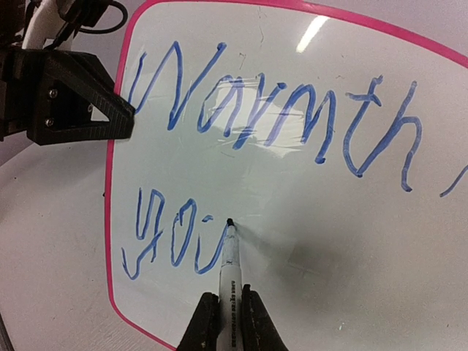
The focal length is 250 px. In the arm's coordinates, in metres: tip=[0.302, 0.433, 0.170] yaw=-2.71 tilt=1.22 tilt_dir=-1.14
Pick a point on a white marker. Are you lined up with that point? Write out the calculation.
White marker: pixel (229, 263)
Where the gripper would land if lowered vertically: (233, 302)
Gap right in the image ≈ -0.002 m
Gap up in the image ≈ 0.020 m
Image right, in the arm's axes = (cos(yaw), sin(yaw)) = (cos(-2.71), sin(-2.71)) = (-0.908, -0.418)
Image up, in the arm's axes = (-sin(yaw), cos(yaw)) = (0.418, -0.908)
Move = gap right * image right + gap up * image up = -0.002 * (-0.908, -0.418) + 0.020 * (0.418, -0.908) = (0.010, -0.017) m
New position = tip + move = (0.302, 0.433) + (0.010, -0.017) = (0.312, 0.416) m
Length of the move = sqrt(0.010^2 + (-0.017)^2) = 0.01972 m
Lined up (within 0.02 m)? 0.01972 < 0.02, so yes
